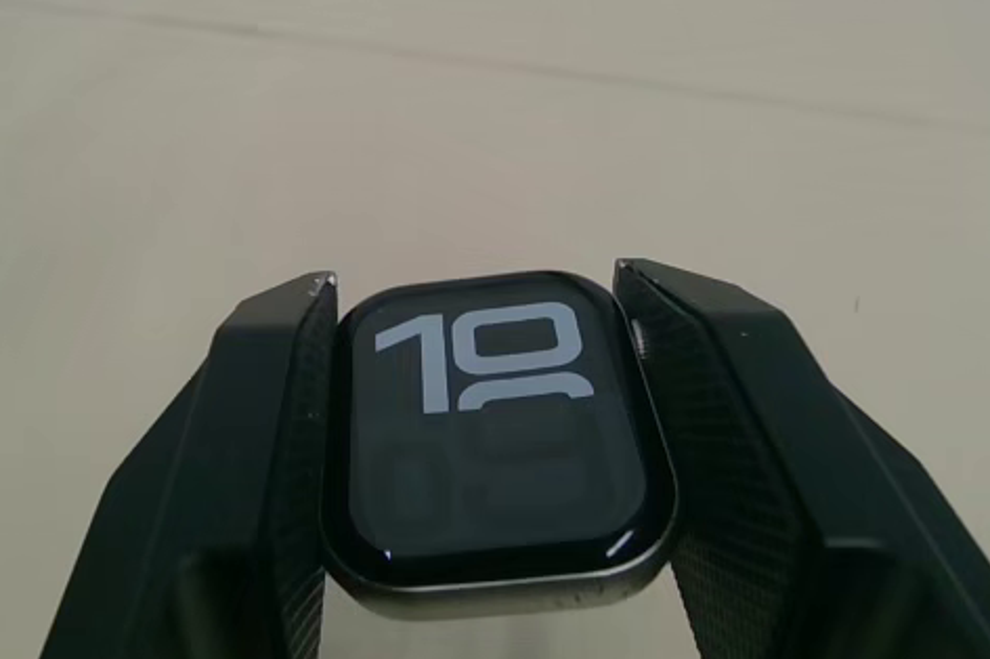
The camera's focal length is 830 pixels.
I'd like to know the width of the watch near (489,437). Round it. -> It measures about 3 cm.
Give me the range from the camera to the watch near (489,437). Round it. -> 8 cm.
